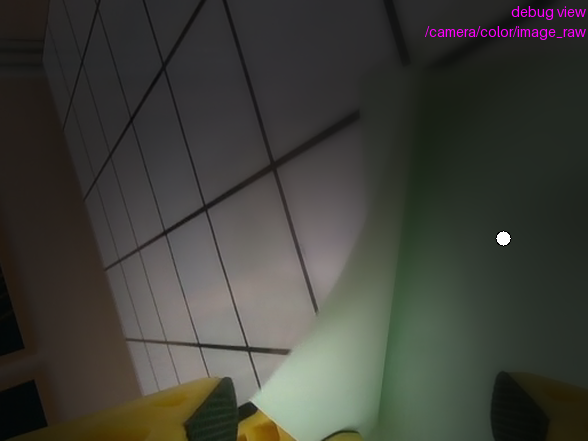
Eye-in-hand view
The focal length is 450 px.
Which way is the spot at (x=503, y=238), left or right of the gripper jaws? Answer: right
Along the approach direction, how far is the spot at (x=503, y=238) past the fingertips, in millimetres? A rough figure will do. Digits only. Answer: 55
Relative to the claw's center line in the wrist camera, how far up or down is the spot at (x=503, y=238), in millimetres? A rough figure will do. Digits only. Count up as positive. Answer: 9
